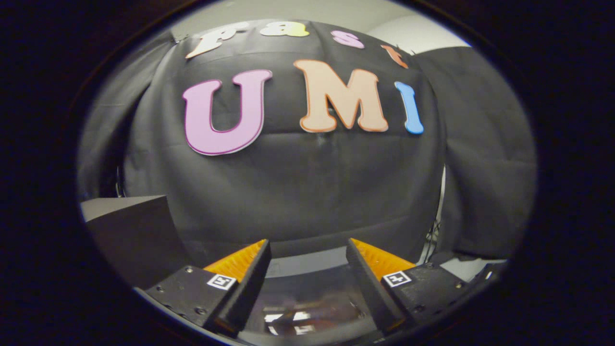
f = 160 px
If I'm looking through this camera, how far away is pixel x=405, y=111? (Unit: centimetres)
42.5
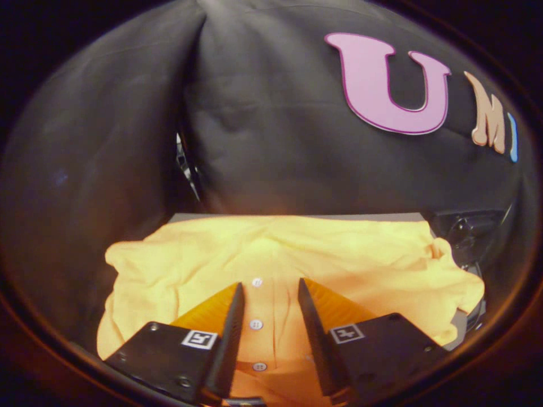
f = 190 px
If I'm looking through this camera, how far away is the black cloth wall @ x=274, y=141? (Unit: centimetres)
38.1
